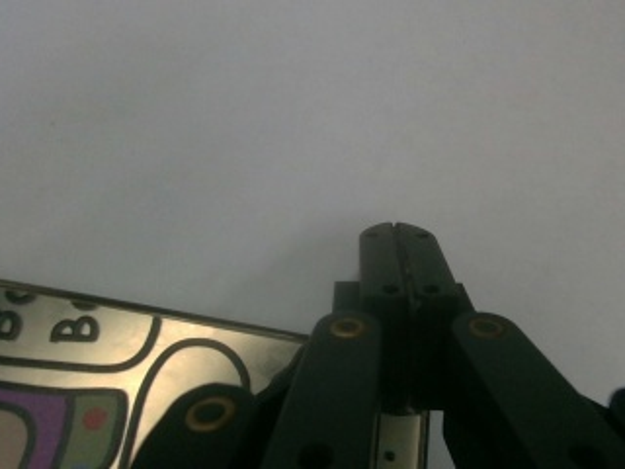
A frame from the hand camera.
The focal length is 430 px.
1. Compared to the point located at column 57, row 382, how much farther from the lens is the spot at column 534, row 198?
48 mm
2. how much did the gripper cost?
Can't tell from a photo.
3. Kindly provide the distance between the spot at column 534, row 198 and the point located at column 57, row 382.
129 mm
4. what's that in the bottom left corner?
It's a flat, shiny metallic-looking item with printed graphics, only partly in view.
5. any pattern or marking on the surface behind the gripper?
No, it's a plain pale grey surface with no obvious pattern.
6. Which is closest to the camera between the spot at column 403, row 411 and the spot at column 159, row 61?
the spot at column 403, row 411
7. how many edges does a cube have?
12 edges.
